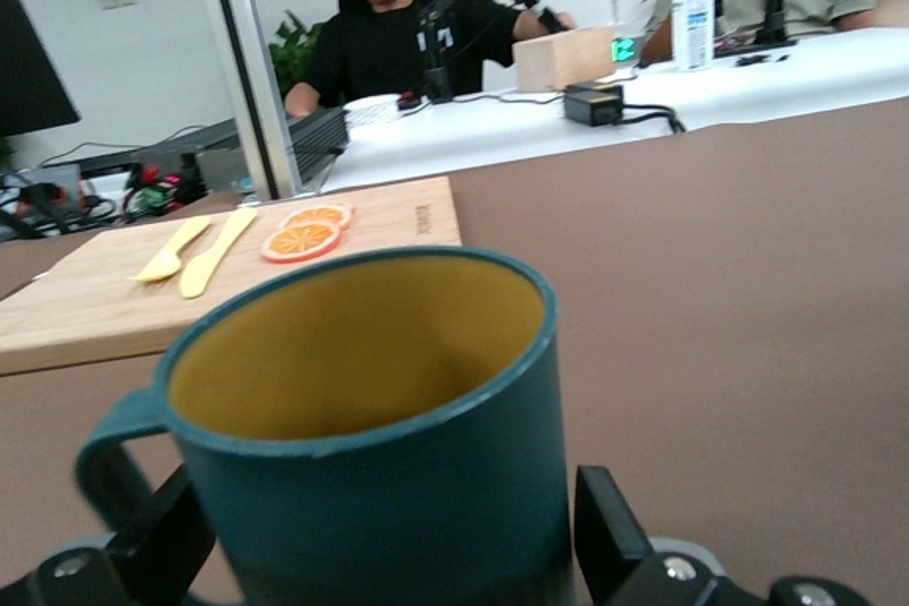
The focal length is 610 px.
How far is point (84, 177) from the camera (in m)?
1.084
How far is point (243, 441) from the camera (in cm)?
9.3
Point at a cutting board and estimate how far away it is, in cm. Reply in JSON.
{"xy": [82, 313], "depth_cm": 38.1}
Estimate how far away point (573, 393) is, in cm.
25.1
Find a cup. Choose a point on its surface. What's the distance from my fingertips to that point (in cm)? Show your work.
Where the fingertips would meet: at (394, 500), depth ≈ 16.4 cm
Cup: at (359, 411), depth ≈ 15.5 cm
Forward = object depth − fingertip depth = 15.5 − 16.4 = -0.9 cm
Right of the fingertips ≈ -0.8 cm
Down from the fingertips ≈ -2.6 cm
Distance = √(forward² + right² + down²) = √((-0.9)² + (-0.8)² + (-2.6)²) = 2.9 cm
